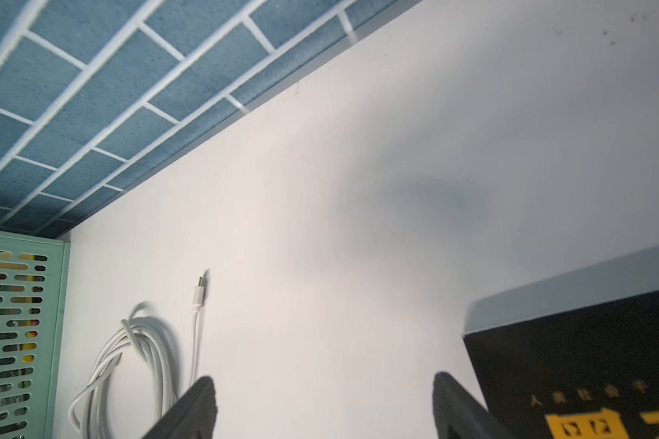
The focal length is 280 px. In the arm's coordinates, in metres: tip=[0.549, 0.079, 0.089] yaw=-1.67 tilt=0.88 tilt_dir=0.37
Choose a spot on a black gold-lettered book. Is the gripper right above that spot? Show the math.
Black gold-lettered book: pixel (603, 377)
Spot straight below the gripper: (380, 357)
Gap right in the picture ≈ 0.090 m
Gap up in the picture ≈ 0.000 m
Picture right, in the arm's axes = (cos(yaw), sin(yaw)) = (cos(-1.67), sin(-1.67)) = (-0.099, -0.995)
Picture up, in the arm's axes = (-sin(yaw), cos(yaw)) = (0.995, -0.099)
Move = gap right × picture right + gap up × picture up = 0.090 × (-0.099, -0.995) + 0.000 × (0.995, -0.099) = (-0.009, -0.090) m
New position = tip + move = (0.549, 0.079) + (-0.009, -0.090) = (0.540, -0.011) m
Distance to move = √((-0.009)² + (-0.090)²) = 0.090 m
Lined up (within 0.02 m)? 0.090 ≥ 0.02, so no
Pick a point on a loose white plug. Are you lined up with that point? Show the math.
Loose white plug: pixel (199, 288)
Spot straight below the gripper: (380, 357)
Gap right in the picture ≈ -0.152 m
Gap up in the picture ≈ 0.039 m
Picture right, in the arm's axes = (cos(yaw), sin(yaw)) = (cos(-1.67), sin(-1.67)) = (-0.099, -0.995)
Picture up, in the arm's axes = (-sin(yaw), cos(yaw)) = (0.995, -0.099)
Move = gap right × picture right + gap up × picture up = -0.152 × (-0.099, -0.995) + 0.039 × (0.995, -0.099) = (0.054, 0.147) m
New position = tip + move = (0.549, 0.079) + (0.054, 0.147) = (0.603, 0.226) m
Distance to move = √(0.054² + 0.147²) = 0.157 m
Lined up (within 0.02 m)? 0.157 ≥ 0.02, so no
